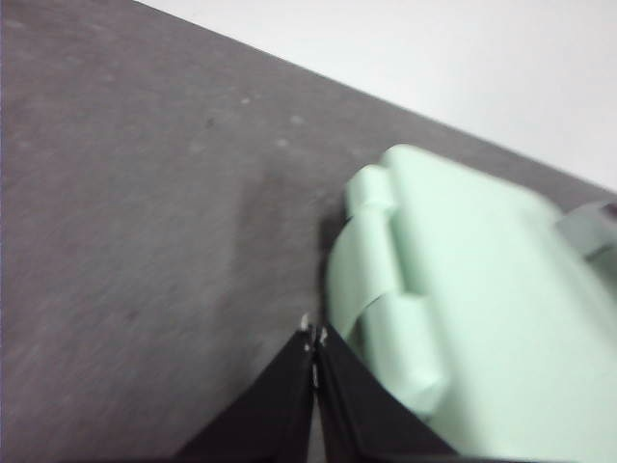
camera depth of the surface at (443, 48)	67.1 centimeters.
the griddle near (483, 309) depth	22.3 centimeters.
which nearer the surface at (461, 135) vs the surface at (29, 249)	The surface at (29, 249).
